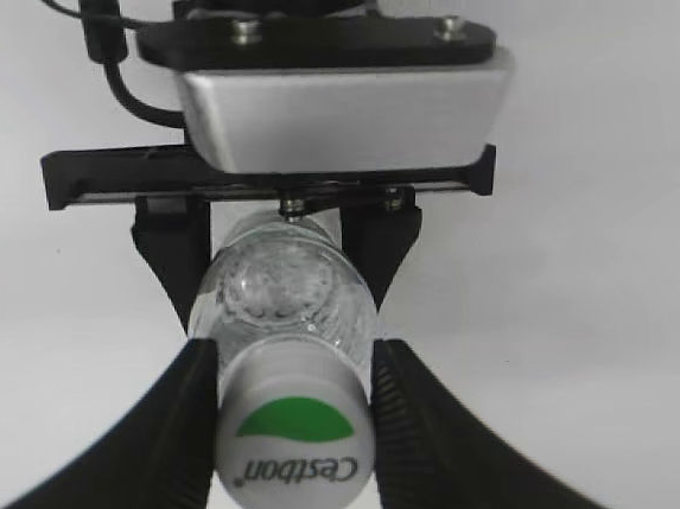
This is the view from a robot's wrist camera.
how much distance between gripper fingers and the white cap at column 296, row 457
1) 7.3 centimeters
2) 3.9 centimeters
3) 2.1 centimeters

3

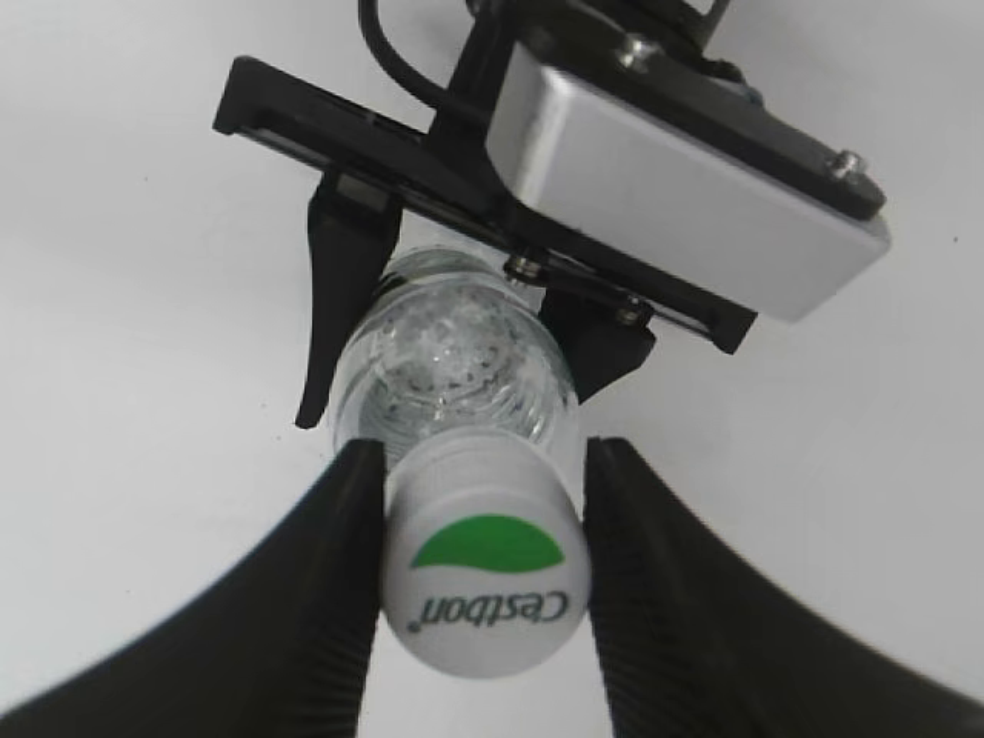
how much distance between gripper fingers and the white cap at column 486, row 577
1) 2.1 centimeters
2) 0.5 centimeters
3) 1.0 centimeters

1

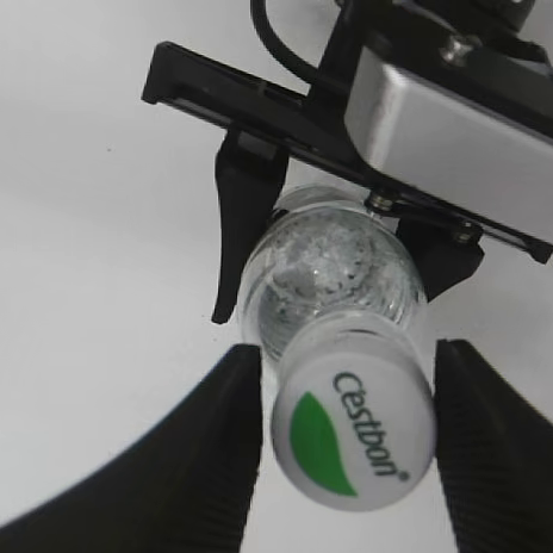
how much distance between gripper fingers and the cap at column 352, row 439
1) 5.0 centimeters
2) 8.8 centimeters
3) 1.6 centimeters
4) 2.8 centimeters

3

